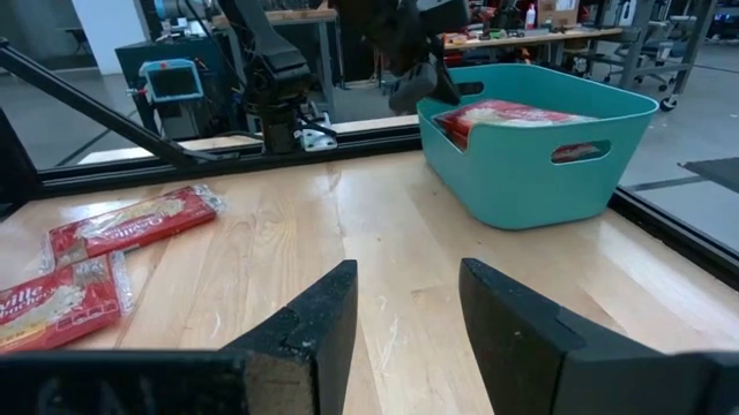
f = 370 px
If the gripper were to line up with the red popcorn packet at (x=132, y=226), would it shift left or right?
I'd say left.
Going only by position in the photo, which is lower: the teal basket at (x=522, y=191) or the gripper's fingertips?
In the photo, the gripper's fingertips appear lower than the teal basket at (x=522, y=191).
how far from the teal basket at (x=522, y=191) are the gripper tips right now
About 27.7 cm from the teal basket at (x=522, y=191).
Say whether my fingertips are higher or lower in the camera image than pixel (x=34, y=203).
In the camera image, the fingertips appear lower than pixel (x=34, y=203).
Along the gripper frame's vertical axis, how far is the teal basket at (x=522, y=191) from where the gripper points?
The gripper should go 5.2 cm down.
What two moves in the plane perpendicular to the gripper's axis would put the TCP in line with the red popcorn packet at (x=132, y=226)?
You'd move 27.8 cm left and 10.7 cm down.
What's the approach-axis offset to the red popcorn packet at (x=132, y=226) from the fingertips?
About 28.2 cm, forward only.
